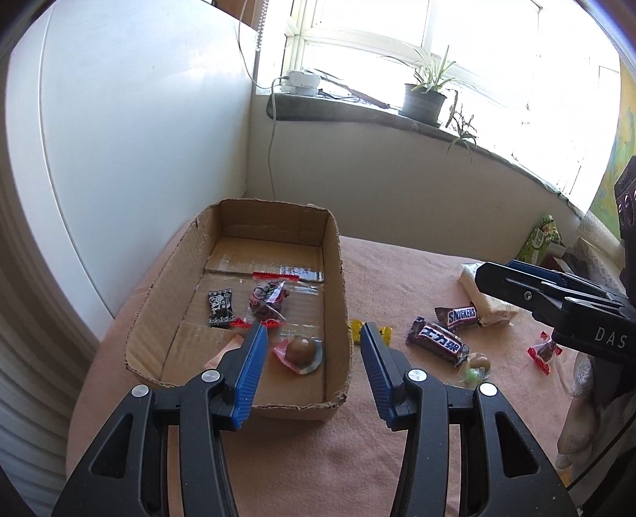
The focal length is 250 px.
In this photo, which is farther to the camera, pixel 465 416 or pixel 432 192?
pixel 432 192

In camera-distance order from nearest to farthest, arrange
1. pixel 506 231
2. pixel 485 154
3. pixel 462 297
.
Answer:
pixel 462 297, pixel 485 154, pixel 506 231

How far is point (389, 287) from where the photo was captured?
0.327 metres

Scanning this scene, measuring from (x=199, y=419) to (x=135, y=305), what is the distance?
256 millimetres

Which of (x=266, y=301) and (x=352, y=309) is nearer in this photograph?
(x=266, y=301)

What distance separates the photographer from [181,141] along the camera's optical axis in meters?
0.320

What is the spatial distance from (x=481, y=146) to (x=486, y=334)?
67.6cm

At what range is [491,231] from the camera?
809mm

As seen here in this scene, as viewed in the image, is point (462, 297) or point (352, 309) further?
point (462, 297)

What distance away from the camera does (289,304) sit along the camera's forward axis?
0.904ft

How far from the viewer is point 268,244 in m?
0.353

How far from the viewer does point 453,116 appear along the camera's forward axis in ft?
1.708

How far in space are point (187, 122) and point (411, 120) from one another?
23.20 inches

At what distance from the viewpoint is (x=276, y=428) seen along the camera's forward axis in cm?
16.8

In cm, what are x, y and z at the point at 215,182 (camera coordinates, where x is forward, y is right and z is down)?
(50.4, -23.0, -17.1)

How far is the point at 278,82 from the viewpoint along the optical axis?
57.0 centimetres

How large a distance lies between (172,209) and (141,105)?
0.184 meters

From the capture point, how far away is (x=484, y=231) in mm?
814

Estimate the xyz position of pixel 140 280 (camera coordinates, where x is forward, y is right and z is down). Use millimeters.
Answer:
(274, -242, 29)

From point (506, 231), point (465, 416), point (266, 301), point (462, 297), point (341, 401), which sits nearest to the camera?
point (465, 416)

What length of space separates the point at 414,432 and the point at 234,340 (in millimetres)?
202

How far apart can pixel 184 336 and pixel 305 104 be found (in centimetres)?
64.8

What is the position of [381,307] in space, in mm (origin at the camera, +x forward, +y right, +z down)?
(297, 79, 61)
